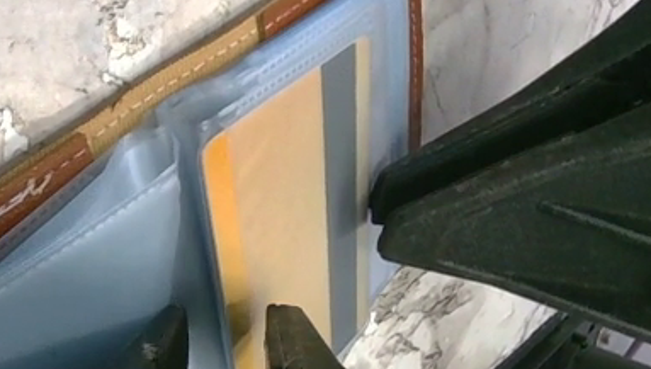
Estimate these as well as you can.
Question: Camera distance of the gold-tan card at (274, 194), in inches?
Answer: about 6.0 inches

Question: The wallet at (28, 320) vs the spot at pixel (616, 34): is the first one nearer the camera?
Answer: yes

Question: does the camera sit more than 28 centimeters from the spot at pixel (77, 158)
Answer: no

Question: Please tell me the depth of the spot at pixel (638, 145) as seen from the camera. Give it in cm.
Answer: about 15.5 centimeters

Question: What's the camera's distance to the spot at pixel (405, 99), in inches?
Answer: about 7.6 inches

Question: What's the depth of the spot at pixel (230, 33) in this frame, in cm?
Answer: about 14.0 centimeters

